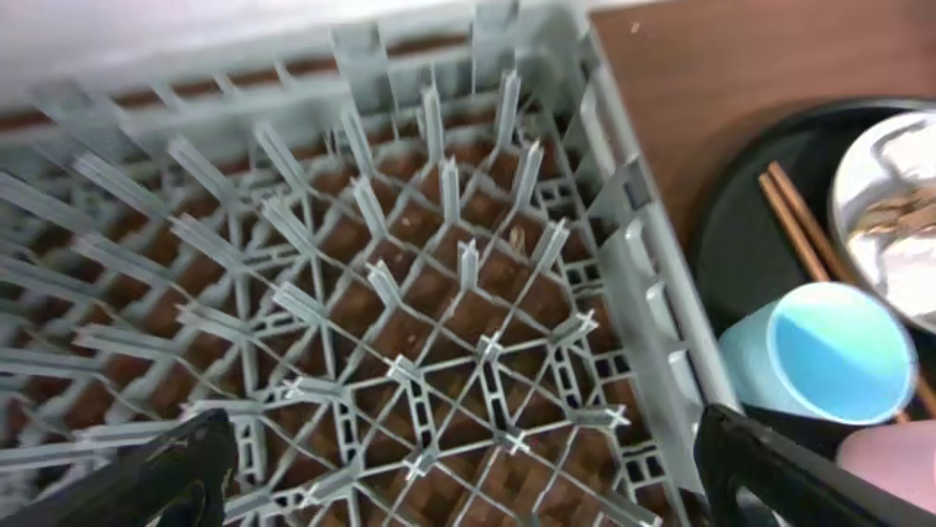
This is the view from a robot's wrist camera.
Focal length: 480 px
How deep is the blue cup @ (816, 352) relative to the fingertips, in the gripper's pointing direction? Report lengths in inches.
around 6.8 in
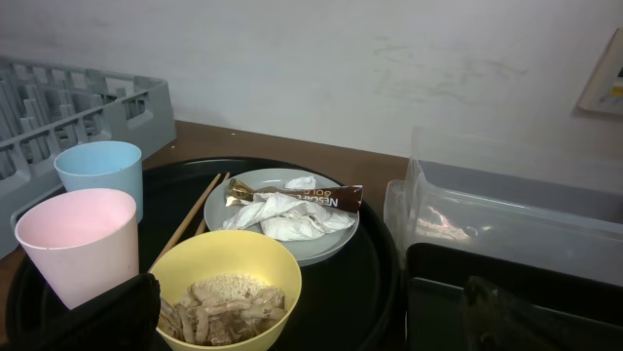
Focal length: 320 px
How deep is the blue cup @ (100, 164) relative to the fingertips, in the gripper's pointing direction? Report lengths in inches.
around 9.8 in
